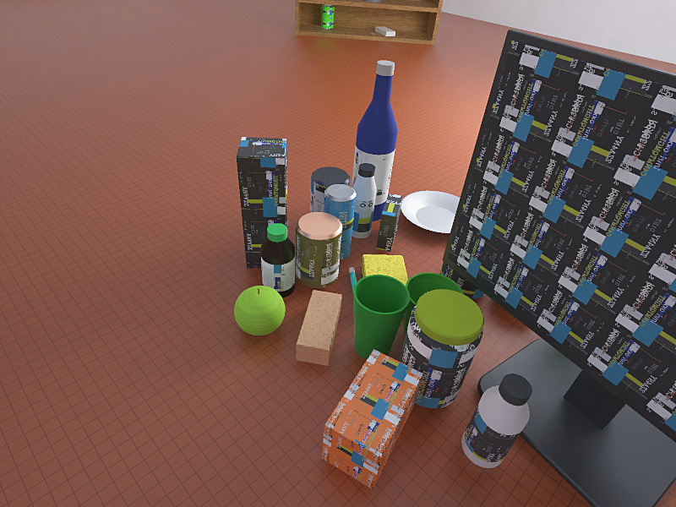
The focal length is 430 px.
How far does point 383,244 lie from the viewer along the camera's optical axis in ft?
2.637

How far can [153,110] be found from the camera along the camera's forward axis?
1.261m

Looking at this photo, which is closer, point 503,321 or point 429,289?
point 429,289

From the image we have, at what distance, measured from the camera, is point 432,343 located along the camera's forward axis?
48.5cm

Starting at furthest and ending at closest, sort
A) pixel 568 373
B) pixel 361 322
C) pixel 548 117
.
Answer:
pixel 568 373, pixel 361 322, pixel 548 117

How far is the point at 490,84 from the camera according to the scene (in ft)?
5.499

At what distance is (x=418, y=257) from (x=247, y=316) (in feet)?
1.173

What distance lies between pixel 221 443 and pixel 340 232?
13.20 inches

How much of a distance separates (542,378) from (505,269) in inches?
6.55

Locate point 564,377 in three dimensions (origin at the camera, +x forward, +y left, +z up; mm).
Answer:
(599, -319, -174)

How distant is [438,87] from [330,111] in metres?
0.511

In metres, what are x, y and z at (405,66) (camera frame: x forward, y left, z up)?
(1.792, -0.282, 0.786)

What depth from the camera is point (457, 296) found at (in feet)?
1.711

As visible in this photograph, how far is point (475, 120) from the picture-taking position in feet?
4.477

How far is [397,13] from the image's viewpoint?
7.167ft

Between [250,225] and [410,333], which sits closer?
[410,333]

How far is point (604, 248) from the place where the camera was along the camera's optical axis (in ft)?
1.487
